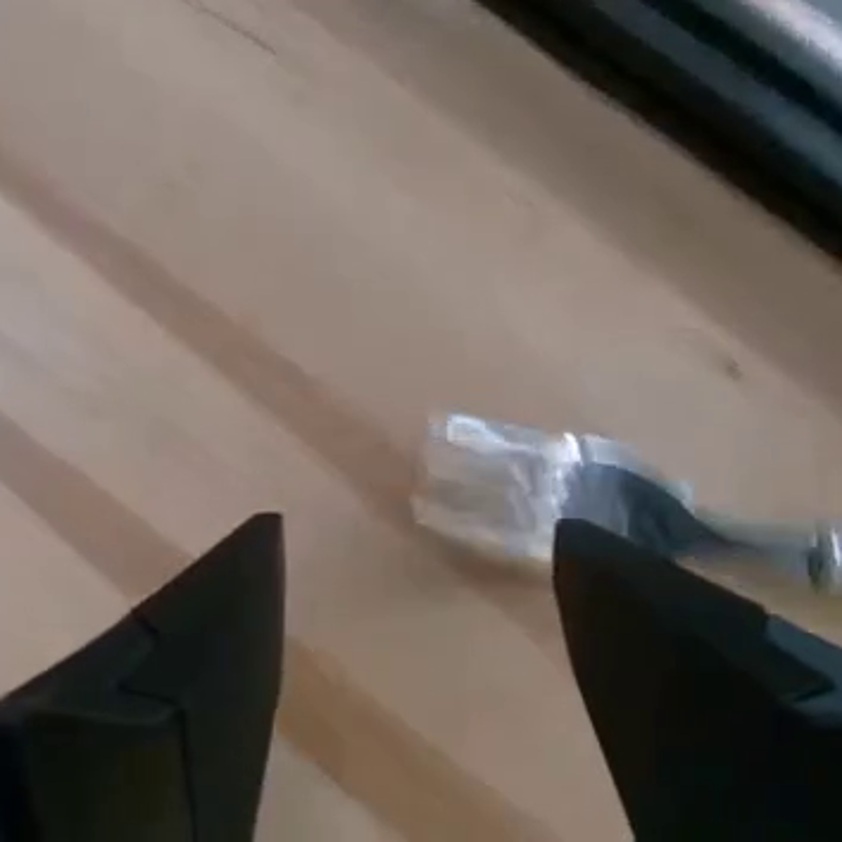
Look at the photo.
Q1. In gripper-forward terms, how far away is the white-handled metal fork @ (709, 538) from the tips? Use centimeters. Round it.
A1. 3 cm

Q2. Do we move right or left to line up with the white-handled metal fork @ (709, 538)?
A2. right

